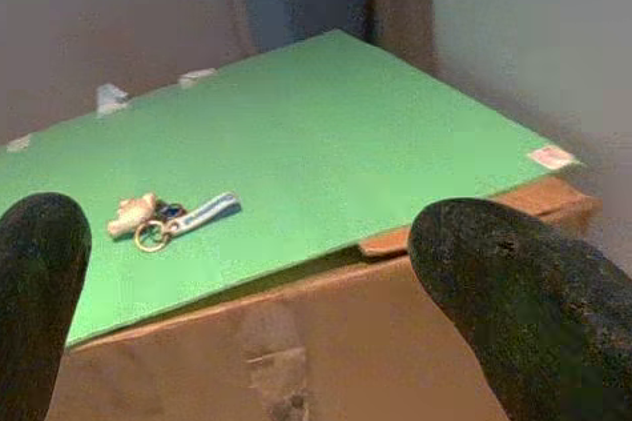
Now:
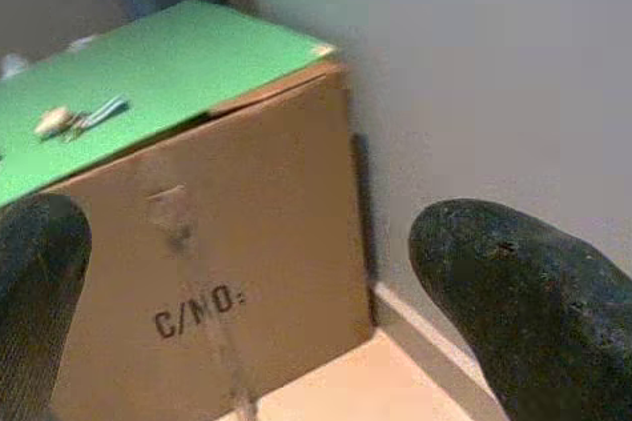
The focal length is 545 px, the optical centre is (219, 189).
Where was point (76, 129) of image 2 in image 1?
[163, 234]
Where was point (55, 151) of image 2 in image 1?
[129, 265]
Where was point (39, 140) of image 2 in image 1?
[112, 239]
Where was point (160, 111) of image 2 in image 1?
[284, 228]
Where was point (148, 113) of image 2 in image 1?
[270, 229]
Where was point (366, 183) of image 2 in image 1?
hidden
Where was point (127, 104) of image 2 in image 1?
[240, 205]
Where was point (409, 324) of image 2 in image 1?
out of view
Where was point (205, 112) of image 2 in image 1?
[356, 247]
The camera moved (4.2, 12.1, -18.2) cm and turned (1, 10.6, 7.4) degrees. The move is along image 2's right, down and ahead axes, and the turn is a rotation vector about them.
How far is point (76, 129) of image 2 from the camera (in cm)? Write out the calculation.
In image 1: (163, 234)
Lens distortion: small
Without the rotation = (163, 234) rotated by (-1, -10.6, -7.4) degrees = (65, 259)
Disparity in y = 259 − 129 = 130 px
Pixels from centre = 259 − 189 = 70 px
Depth = (focal length × move down − pixels from centre × move ahead) / disparity = (545 × 12.1 − 70 × (-18.2)) / 130 = (6594.5 − (-1274)) / 130 = 7868.5 / 130 = 60.5 cm
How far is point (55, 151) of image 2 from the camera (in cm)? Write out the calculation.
In image 1: (129, 265)
Lens distortion: small
Without the rotation = (129, 265) rotated by (-1, -10.6, -7.4) degrees = (33, 297)
Disparity in y = 297 − 151 = 146 px
Pixels from centre = 297 − 189 = 108 px
Depth = (focal length × move down − pixels from centre × move ahead) / disparity = (545 × 12.1 − 108 × (-18.2)) / 146 = (6594.5 − (-1965.6)) / 146 = 8560.1 / 146 = 58.6 cm
